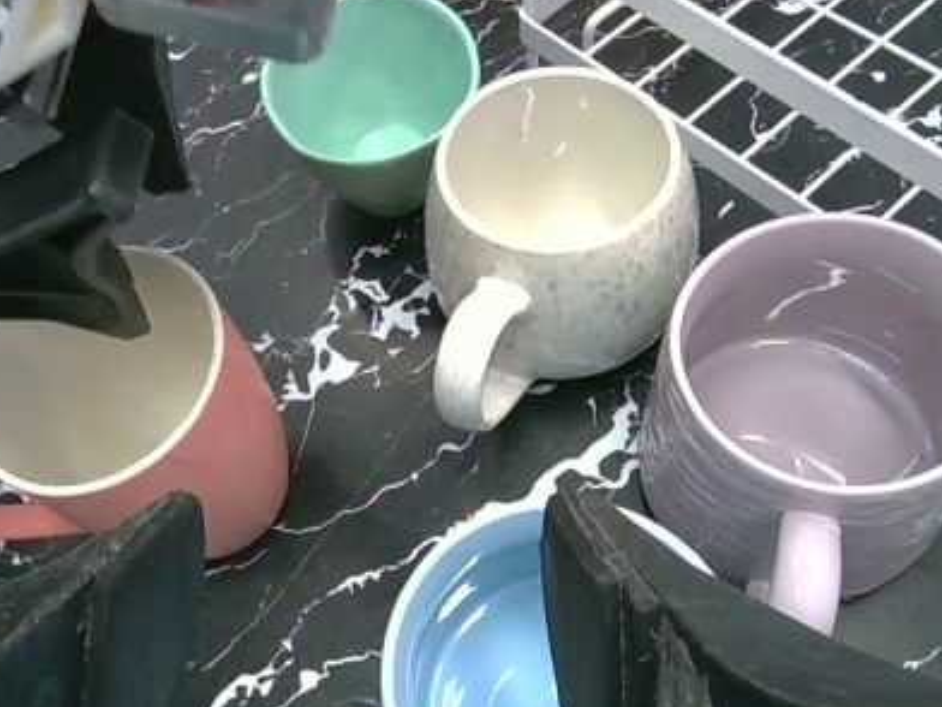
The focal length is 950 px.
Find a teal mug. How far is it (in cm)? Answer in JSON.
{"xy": [361, 114], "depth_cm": 42.1}
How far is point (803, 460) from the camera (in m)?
0.328
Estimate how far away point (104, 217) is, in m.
0.203
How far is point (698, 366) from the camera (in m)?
0.343
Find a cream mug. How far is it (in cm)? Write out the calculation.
Pixel: (558, 222)
Edges: (551, 68), (571, 375)
Size in pixels = √((571 − 551)² + (375 − 68)²) = 308 px
Actual size ≈ 10.4 cm
Distance from the camera = focal length × actual size / size in pixels = 950 × 10.4 / 308 = 32.1 cm
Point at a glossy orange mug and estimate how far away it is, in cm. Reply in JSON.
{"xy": [90, 422], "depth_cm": 30.9}
